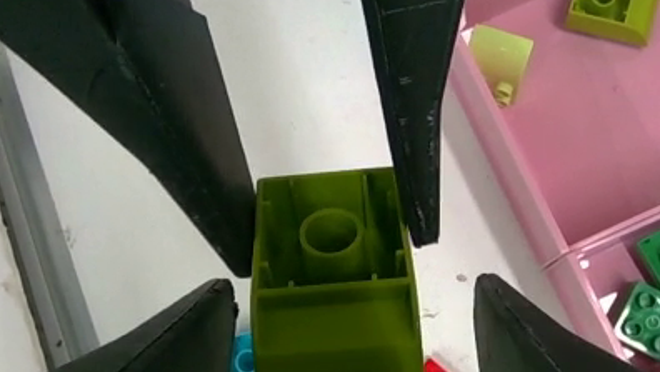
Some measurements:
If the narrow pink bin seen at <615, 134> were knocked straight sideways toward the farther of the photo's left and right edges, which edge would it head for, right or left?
left

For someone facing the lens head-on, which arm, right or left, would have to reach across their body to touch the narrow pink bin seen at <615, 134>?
right

